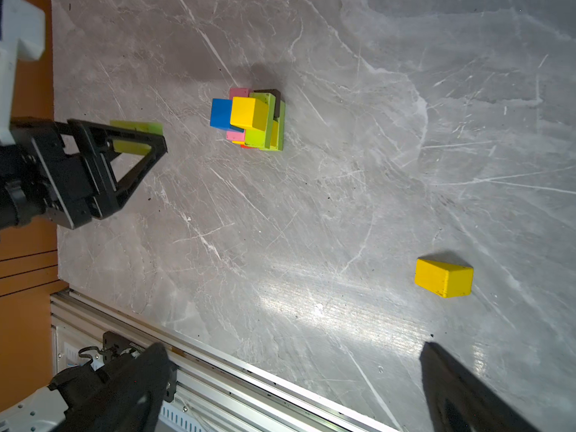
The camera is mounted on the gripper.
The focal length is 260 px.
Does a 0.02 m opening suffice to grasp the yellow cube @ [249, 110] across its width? No.
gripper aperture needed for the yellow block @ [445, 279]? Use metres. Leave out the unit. 0.032
